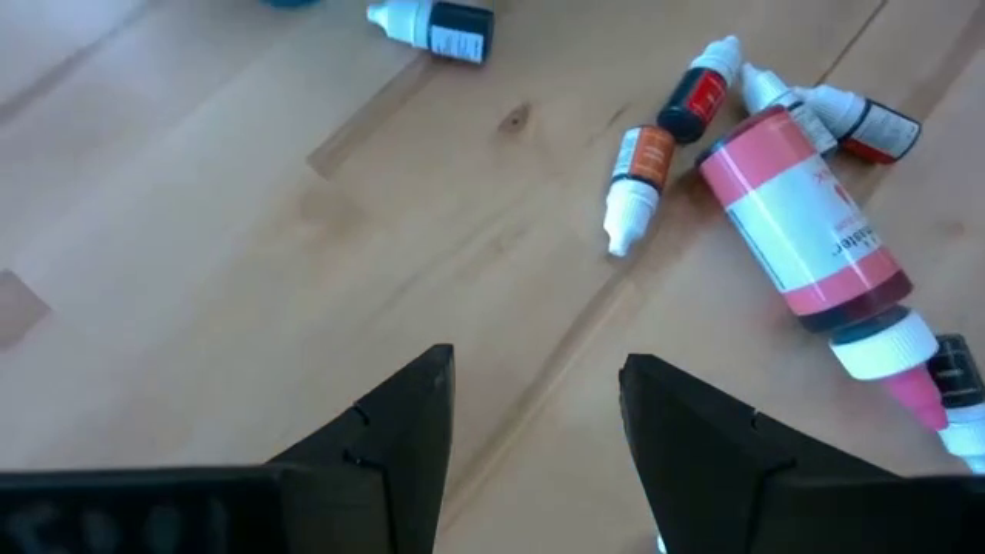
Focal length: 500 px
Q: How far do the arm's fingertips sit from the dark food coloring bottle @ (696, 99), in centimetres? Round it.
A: 13 cm
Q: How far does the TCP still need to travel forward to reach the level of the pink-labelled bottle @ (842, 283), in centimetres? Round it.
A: 5 cm
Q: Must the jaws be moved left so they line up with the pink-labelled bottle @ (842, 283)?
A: No
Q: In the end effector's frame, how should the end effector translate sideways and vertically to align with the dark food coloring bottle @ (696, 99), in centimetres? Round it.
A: 6 cm right and 6 cm up
